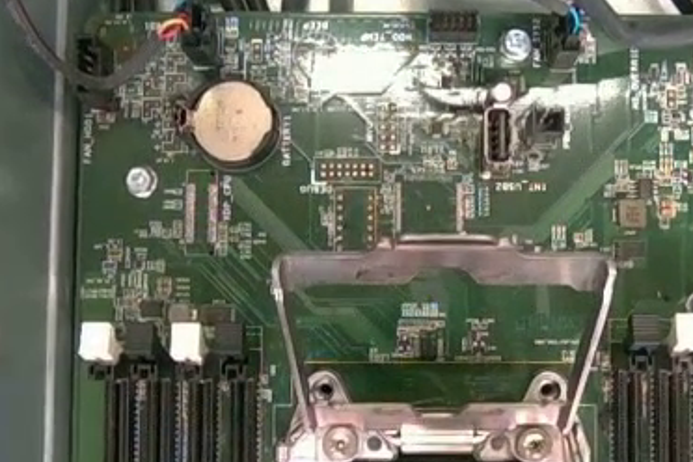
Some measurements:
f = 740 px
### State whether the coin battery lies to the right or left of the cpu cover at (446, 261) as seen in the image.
left

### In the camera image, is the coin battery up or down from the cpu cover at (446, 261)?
up

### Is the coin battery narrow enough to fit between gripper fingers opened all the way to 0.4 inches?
no

